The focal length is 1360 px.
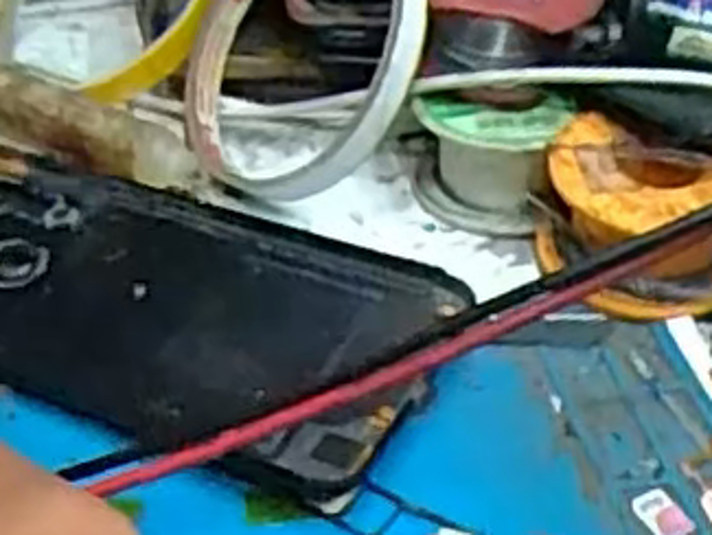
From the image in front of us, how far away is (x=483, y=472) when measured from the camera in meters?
0.309

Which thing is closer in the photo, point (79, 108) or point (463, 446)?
point (463, 446)

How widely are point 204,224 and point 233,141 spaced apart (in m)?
0.061

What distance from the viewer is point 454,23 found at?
14.78 inches

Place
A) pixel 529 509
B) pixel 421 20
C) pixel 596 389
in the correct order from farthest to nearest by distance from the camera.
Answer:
pixel 421 20 → pixel 596 389 → pixel 529 509

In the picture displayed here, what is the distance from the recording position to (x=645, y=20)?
14.17 inches

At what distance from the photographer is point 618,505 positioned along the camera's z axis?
30.3 centimetres

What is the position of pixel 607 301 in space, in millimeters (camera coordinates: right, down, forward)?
(63, 9, 350)

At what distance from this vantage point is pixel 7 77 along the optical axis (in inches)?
16.12

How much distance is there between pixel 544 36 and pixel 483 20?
0.055 feet

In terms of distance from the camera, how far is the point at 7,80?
1.343 ft

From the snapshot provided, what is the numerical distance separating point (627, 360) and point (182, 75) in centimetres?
17.1

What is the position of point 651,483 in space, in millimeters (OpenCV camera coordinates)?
(65, 48, 308)

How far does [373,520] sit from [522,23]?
149 millimetres

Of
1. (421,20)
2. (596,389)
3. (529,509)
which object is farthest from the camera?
(421,20)

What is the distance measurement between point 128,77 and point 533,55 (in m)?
0.129

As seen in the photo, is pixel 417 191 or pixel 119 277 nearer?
pixel 119 277

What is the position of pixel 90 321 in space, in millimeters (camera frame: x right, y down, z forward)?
(-68, 14, 345)

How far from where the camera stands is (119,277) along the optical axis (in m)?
0.357

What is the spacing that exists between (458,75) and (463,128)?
1.5 cm

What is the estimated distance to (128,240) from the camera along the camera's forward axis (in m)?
0.370

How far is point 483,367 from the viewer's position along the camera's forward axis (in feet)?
1.100
